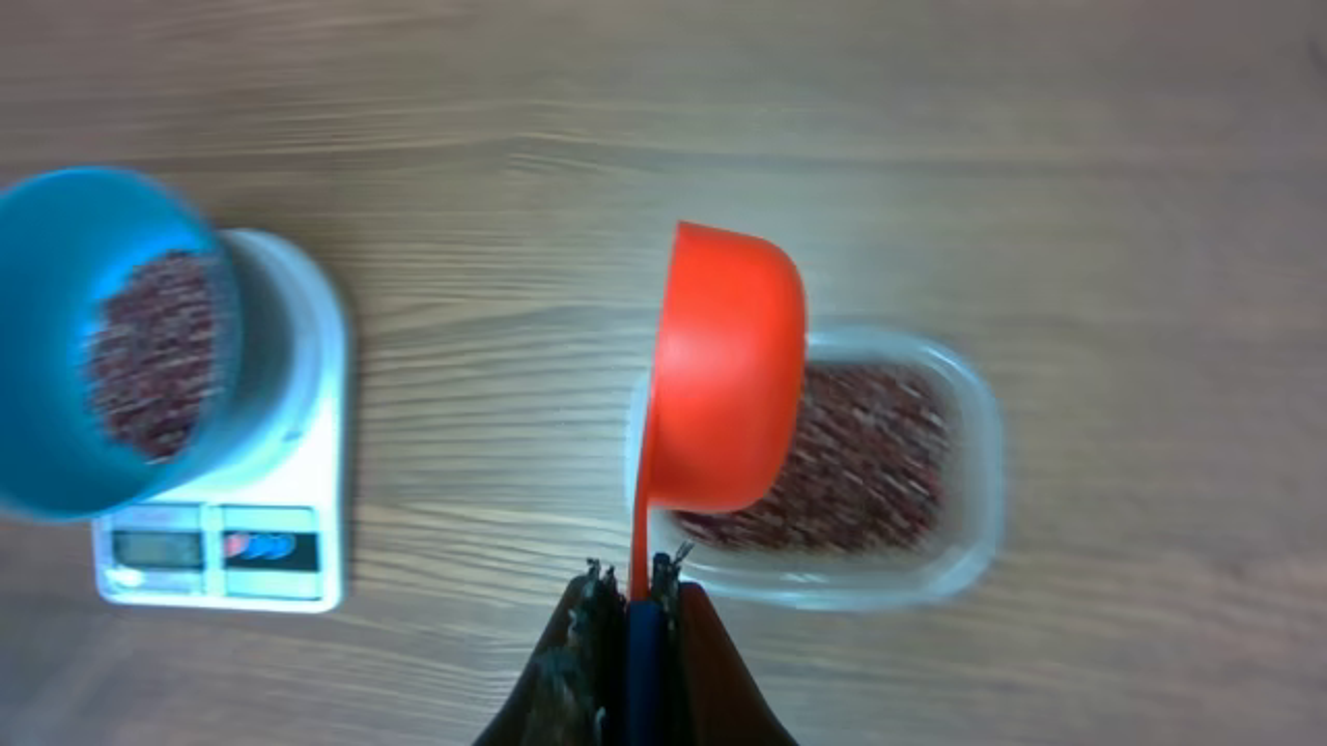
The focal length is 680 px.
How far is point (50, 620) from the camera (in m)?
0.420
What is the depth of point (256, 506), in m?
0.382
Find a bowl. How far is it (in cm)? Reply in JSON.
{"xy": [94, 220], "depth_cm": 35.1}
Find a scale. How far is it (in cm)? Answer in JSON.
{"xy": [233, 541], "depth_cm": 38.6}
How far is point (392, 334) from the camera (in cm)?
40.0
